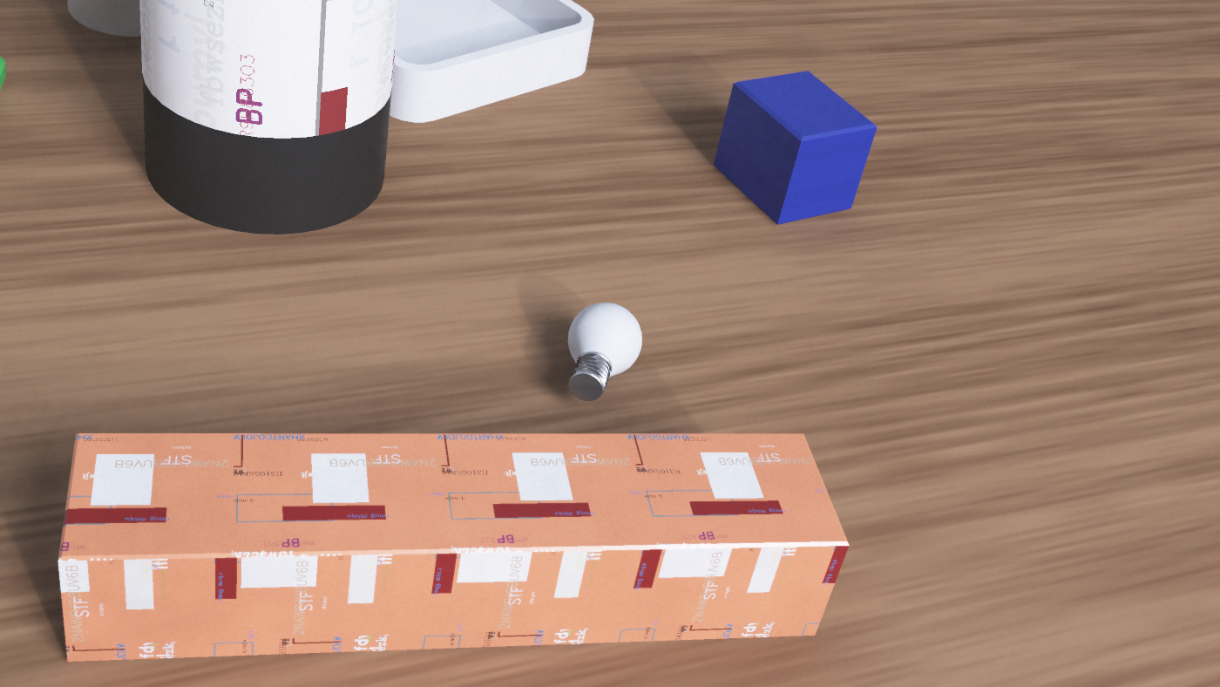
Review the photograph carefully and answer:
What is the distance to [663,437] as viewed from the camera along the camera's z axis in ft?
1.362

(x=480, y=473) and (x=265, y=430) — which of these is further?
(x=265, y=430)

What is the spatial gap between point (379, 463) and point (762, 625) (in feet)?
0.379

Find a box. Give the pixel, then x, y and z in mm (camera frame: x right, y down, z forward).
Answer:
[438,541], at (-43, 50, 370)

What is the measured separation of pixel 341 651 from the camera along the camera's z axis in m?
0.385

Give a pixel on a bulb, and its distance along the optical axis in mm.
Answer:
[601,347], 474 mm

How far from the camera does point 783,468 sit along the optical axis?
16.27 inches

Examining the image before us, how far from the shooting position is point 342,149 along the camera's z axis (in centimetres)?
51.6

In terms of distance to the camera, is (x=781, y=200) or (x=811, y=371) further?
(x=781, y=200)

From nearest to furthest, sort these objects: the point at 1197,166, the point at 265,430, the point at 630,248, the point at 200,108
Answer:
the point at 265,430, the point at 200,108, the point at 630,248, the point at 1197,166

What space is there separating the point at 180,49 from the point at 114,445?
6.48 inches

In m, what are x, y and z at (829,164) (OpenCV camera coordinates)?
(0.086, -0.070, 0.577)

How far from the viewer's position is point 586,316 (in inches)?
18.94

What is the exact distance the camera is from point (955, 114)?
2.253 feet

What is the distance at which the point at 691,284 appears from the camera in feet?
1.783

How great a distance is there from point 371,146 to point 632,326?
12.4cm

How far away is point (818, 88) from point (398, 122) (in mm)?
171

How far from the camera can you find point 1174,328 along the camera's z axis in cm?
57.5

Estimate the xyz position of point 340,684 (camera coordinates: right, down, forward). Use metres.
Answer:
(-0.069, 0.088, 0.378)
